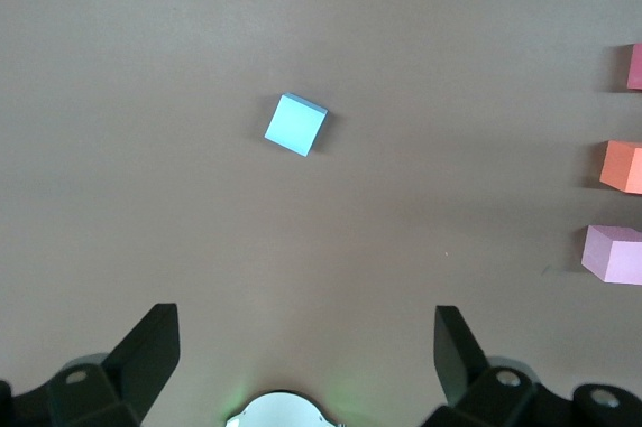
(1) Where do I need to move, side to side and up and down, to be pointing at the light blue cube at 293,128? Round it.
Solution: Left 4 cm, up 8 cm
(2) How far is the light blue cube at 293,128 from me, looking through this camera? Round it.
Solution: About 56 cm
